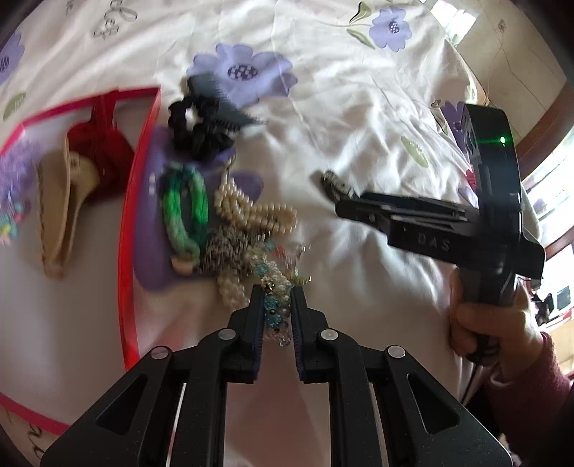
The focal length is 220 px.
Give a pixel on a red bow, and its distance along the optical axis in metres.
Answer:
(102, 151), 0.123 metres

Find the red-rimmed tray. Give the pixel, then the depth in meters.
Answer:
(126, 230), 0.105 meters

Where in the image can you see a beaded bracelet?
[273,308]

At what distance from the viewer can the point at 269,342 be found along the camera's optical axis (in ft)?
0.41

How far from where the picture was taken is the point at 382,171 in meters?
0.24

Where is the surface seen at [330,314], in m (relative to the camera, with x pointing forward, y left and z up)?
(0.140, -0.036, -0.053)

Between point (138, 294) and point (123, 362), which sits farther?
point (138, 294)

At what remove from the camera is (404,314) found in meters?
0.15

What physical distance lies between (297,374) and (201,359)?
0.243 feet

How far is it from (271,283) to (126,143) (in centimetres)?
15.1

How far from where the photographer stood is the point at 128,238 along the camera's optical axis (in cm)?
11.0

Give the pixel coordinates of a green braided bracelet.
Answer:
[185, 212]

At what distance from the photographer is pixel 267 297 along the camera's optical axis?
11.5 centimetres

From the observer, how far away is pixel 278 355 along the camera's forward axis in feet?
0.39

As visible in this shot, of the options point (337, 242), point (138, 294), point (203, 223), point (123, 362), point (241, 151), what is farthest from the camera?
point (241, 151)

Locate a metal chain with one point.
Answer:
[224,250]

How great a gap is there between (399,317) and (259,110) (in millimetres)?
268

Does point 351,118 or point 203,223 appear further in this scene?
point 351,118

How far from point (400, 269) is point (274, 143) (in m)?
0.17

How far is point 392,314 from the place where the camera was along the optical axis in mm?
146

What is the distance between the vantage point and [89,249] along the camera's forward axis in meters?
0.11

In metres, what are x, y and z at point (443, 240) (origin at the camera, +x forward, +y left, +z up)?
(0.101, -0.095, -0.002)

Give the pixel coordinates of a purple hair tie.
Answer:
(16, 169)
